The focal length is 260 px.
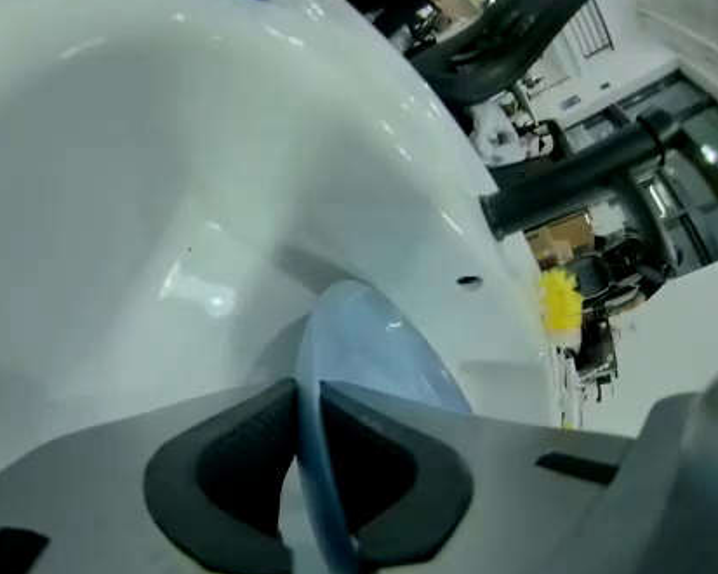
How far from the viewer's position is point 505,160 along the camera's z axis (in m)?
0.570

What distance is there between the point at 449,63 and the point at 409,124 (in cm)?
60.8

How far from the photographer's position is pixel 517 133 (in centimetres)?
54.8

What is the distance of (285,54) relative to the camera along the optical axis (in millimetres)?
86

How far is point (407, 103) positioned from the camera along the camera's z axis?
0.157m

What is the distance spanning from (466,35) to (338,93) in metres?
0.722

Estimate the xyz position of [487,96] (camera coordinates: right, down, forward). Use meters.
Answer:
(0.306, -0.403, 0.488)

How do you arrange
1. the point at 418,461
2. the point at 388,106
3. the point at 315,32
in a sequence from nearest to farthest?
the point at 418,461, the point at 315,32, the point at 388,106

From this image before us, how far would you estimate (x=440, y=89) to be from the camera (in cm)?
52.5

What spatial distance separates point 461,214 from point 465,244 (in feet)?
0.073

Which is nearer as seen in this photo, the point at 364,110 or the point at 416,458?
the point at 416,458

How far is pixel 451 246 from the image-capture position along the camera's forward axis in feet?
0.645

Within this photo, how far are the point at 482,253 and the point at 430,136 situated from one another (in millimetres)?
101

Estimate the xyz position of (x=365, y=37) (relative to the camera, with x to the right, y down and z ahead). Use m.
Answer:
(0.015, -0.168, 0.136)

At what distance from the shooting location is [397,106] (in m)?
0.145

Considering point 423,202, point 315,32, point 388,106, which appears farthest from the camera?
point 423,202

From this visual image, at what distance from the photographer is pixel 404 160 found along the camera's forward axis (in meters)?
0.145

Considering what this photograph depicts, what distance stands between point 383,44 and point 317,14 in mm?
70

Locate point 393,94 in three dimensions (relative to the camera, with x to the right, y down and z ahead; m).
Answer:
(0.028, -0.120, 0.144)

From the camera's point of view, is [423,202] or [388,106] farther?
[423,202]

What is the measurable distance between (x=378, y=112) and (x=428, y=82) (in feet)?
1.956

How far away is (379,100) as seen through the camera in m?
0.131
